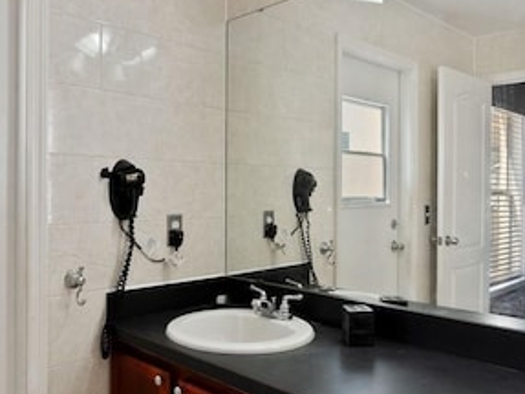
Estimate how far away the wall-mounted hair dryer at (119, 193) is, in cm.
180.9
